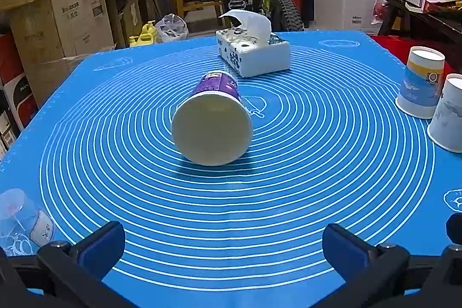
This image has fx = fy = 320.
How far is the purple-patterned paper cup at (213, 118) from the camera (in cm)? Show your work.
True size ≈ 7.8 cm
Edge pixels: (172, 135), (245, 107)
Size in pixels = √((245 - 172)² + (135 - 107)²) = 78 px
Distance from the camera = focal length · true size / size in pixels = 320 · 7.8 / 78 = 32.0 cm
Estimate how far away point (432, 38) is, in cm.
106.6
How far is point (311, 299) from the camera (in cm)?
20.5
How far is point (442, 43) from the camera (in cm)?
95.8
